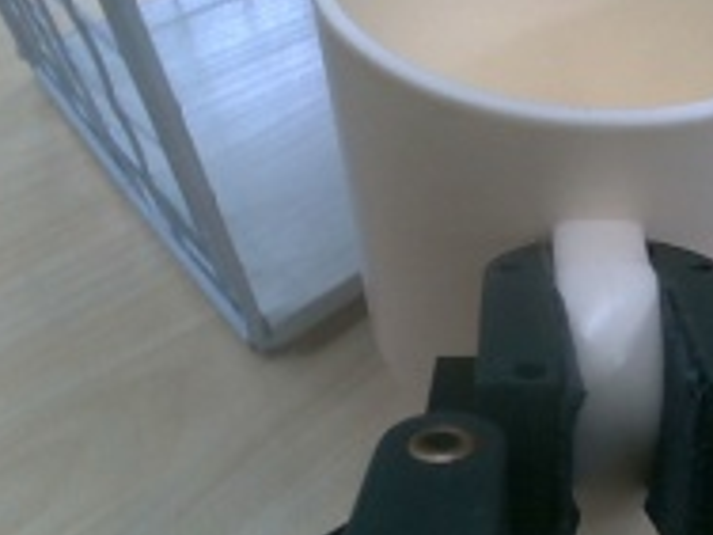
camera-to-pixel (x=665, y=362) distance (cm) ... 8
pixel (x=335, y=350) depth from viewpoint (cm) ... 23
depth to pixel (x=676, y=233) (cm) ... 10
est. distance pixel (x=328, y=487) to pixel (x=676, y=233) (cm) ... 13
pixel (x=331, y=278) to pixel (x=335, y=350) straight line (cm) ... 2
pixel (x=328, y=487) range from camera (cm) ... 21
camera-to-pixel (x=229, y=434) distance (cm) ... 22
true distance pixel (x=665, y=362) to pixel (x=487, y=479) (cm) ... 3
